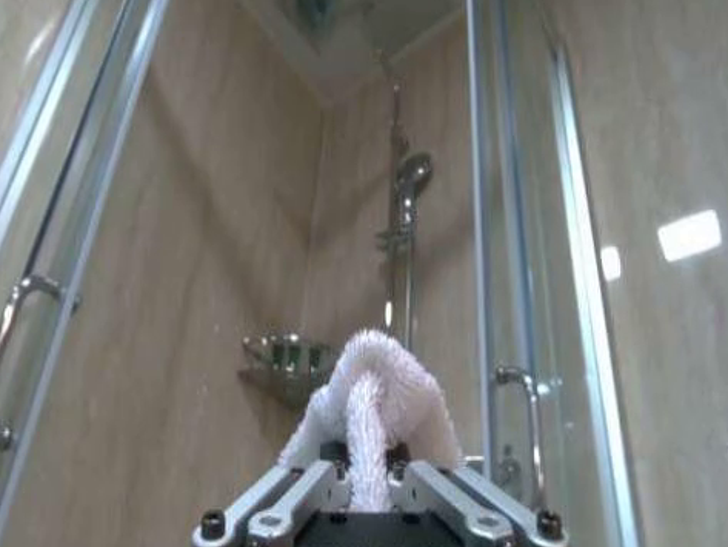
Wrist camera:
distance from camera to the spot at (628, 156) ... 110.5 cm.
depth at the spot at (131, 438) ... 106.1 cm.
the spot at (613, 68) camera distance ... 121.1 cm.
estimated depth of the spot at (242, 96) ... 162.2 cm.
